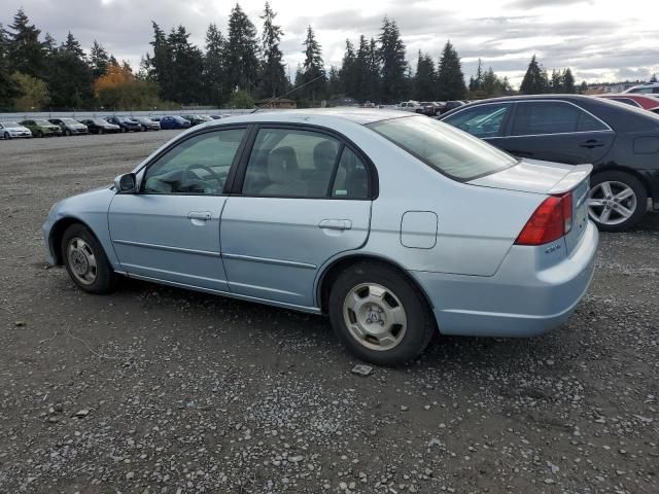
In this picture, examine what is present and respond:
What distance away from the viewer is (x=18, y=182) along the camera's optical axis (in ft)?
44.0

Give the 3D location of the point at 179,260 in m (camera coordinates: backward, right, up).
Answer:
(-4.07, -1.15, -0.11)

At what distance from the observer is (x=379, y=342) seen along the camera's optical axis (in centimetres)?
334

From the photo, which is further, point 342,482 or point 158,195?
point 158,195

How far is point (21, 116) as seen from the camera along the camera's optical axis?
50.3 m

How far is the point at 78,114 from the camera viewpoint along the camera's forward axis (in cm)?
5619

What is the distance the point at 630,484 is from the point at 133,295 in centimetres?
404

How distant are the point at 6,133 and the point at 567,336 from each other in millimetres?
43792

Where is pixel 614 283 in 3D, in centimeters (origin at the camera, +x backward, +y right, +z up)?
(-468, 250, -32)

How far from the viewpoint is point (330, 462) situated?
257 centimetres

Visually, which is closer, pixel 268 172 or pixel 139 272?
pixel 268 172

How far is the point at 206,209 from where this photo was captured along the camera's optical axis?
3.83 metres

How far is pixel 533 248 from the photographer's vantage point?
9.11 ft

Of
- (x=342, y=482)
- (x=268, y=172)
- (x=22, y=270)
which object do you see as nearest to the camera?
(x=342, y=482)

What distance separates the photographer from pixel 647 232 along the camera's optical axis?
20.8ft

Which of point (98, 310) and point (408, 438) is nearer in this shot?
point (408, 438)

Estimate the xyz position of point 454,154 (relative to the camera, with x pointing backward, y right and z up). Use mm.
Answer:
(-3502, 823, 606)

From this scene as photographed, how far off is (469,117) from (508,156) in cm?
371

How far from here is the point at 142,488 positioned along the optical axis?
2451 millimetres

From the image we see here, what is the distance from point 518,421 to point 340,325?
1.19m

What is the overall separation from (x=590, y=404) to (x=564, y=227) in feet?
3.21

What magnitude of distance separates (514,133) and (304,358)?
15.7ft

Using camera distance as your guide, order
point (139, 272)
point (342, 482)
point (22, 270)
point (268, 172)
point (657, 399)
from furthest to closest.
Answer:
point (22, 270) → point (139, 272) → point (268, 172) → point (657, 399) → point (342, 482)
